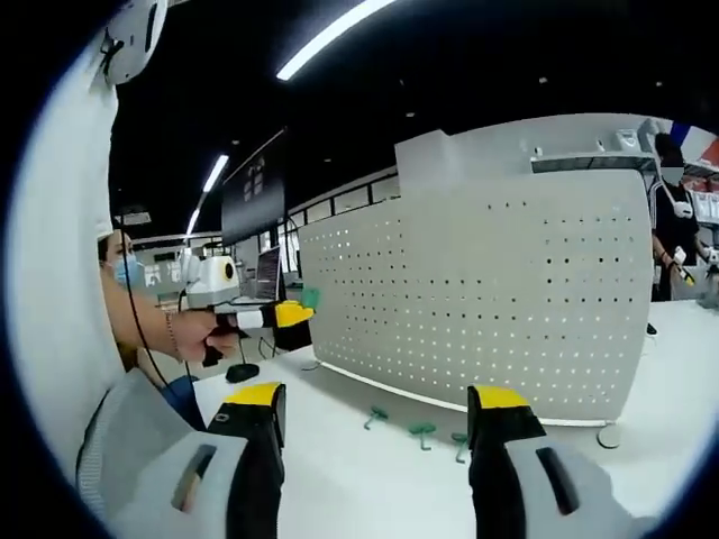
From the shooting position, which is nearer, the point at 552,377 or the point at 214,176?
the point at 552,377

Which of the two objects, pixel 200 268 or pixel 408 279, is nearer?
pixel 200 268

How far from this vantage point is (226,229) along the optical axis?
1007 mm

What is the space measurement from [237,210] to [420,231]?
0.90 meters

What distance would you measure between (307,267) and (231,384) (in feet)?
1.22

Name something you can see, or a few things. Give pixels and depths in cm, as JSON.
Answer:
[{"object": "counter", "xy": [382, 472], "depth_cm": 23.6}]

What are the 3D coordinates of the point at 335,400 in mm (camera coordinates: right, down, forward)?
(-75, 253, 432)

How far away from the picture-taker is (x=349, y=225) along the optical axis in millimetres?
470

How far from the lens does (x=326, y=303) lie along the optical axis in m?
0.56

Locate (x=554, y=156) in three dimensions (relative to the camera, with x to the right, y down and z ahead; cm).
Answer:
(165.5, -108.8, 148.0)

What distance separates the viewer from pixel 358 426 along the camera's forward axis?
34.6 centimetres

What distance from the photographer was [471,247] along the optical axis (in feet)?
1.04

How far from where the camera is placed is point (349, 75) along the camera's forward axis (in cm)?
176.1

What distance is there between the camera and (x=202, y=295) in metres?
0.25

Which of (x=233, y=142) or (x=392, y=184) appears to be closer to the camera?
(x=233, y=142)

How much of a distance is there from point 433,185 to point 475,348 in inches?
108.00

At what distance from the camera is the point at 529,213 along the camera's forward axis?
0.25 meters
